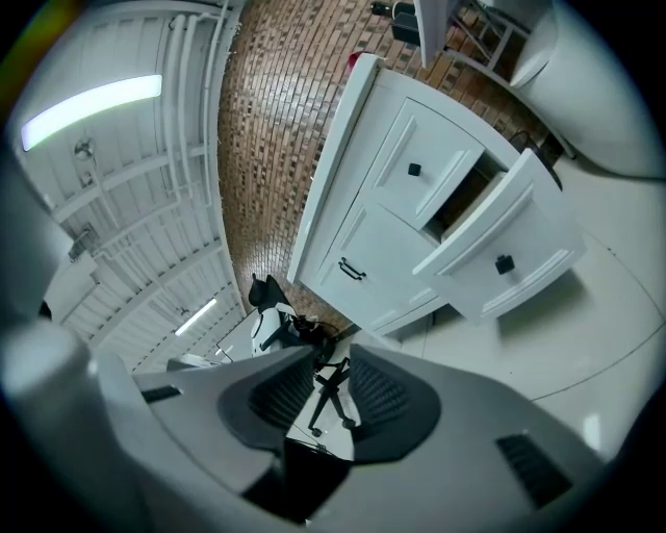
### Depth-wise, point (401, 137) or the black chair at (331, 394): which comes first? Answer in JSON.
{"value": "point (401, 137)"}

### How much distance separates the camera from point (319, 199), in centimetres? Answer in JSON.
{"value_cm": 50.5}

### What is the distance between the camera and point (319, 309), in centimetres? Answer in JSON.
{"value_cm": 216.3}

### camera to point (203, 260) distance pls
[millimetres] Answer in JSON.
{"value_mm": 2860}

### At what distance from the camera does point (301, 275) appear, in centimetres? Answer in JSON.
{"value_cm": 90.1}

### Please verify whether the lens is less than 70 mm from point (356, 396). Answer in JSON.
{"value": false}

